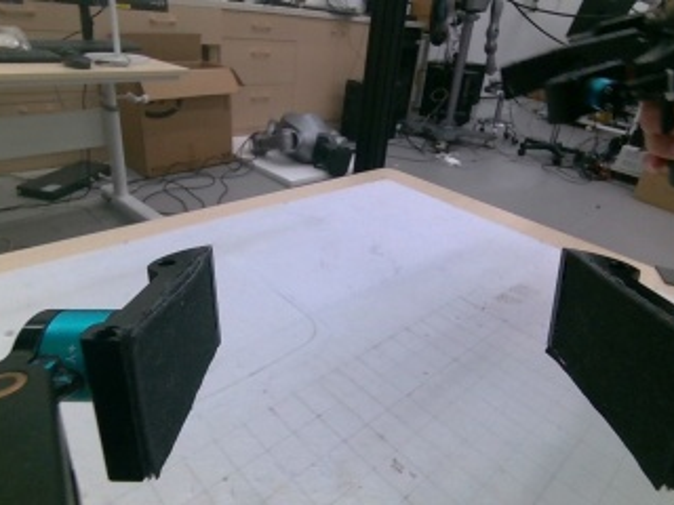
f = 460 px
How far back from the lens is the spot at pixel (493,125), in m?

about 3.640 m

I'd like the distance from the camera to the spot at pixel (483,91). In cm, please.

about 369.1 cm

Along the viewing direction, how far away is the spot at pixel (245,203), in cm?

about 60.9 cm

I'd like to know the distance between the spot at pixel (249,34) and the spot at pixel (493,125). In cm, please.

about 203.3 cm

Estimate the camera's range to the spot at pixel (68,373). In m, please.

about 0.072 m

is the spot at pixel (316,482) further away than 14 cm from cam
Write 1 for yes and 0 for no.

1

